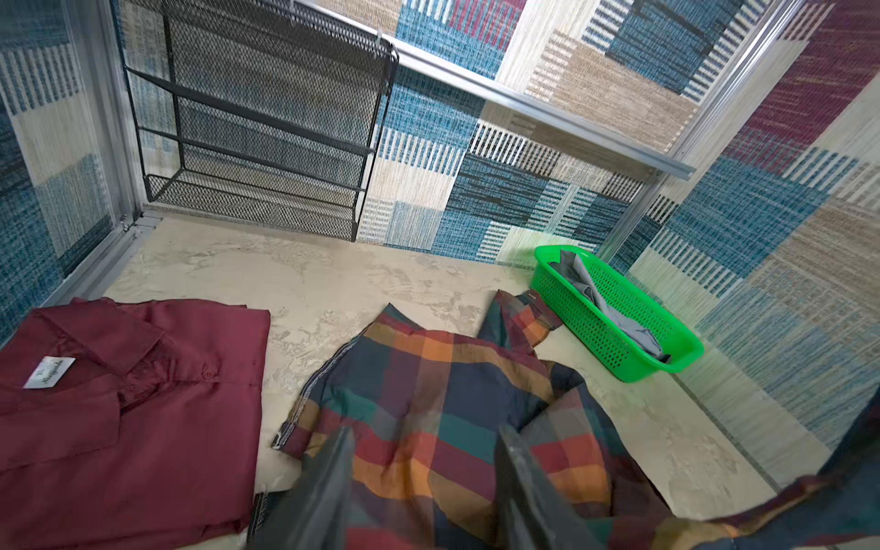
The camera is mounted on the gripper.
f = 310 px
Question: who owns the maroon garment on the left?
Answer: Can't tell from the photo who owns it.

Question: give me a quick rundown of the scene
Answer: A light, marbled-looking work surface holds a folded maroon garment on the left and a spread-out multicolour checked one in the middle. A green plastic basket with grey cloth in it sits at the right, and a black mesh rack stands at the back left. The walls behind have a patchwork pattern in blue, beige and maroon, with metal framing.

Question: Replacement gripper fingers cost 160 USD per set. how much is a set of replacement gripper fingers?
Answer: 160 USD

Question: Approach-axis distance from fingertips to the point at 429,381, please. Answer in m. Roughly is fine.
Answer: 0.28

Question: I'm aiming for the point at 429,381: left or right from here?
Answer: right

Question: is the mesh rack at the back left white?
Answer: No, the mesh rack is black.

